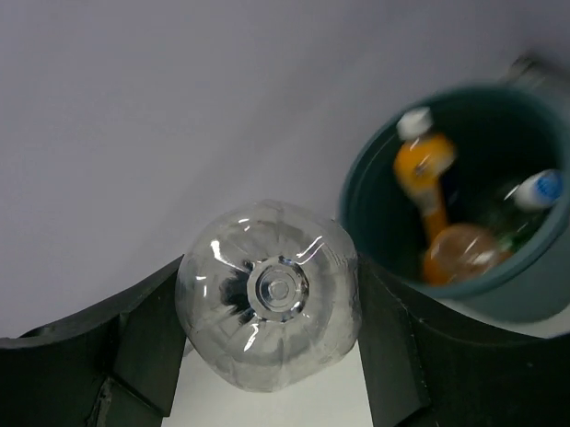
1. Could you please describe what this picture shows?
A dark gripper holds a clear plastic bottle seen end-on, near a dark green round bin containing other bottles, against a plain grey surface.
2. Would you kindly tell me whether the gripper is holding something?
Yes, it is.
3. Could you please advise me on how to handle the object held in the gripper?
Grip it gently but securely, as thin clear plastic can crumple if squeezed too hard.
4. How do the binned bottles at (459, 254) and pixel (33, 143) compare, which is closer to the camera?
the binned bottles at (459, 254)
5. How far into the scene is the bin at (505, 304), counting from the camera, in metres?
0.364 meters
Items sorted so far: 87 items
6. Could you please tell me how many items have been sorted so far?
87 items
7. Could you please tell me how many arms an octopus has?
An octopus has eight arms.
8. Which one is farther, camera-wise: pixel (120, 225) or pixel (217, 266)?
pixel (120, 225)
